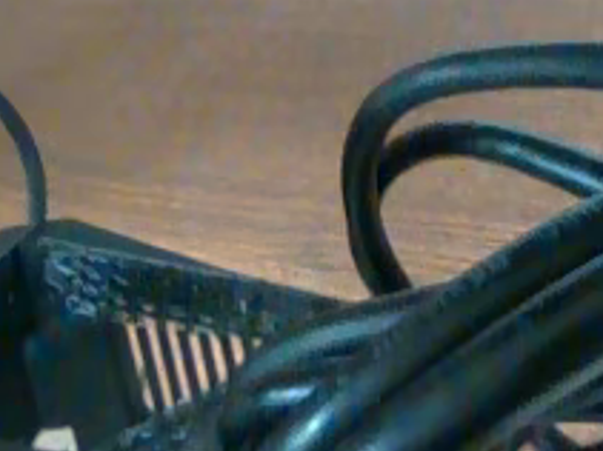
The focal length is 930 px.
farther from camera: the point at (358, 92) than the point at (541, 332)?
yes
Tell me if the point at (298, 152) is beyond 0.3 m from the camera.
yes
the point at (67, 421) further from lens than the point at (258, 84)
no
